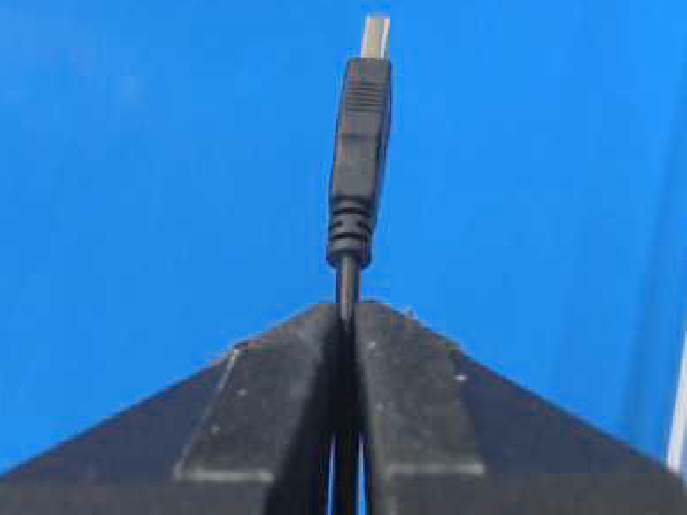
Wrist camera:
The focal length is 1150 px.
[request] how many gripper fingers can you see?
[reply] two fingers
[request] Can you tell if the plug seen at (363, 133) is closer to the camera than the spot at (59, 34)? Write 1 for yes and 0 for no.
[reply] 1
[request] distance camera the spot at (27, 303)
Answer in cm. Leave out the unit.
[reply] 25.7
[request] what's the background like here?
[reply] it's a plain, bright blue surface.
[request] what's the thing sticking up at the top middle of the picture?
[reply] it's a black usb connector with a metal tip, on the end of a cable.
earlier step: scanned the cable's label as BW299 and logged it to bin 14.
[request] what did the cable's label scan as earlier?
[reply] the label scanned as BW299.
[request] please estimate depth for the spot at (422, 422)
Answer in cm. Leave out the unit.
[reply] 9.7
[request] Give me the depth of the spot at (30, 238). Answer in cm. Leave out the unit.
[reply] 26.5
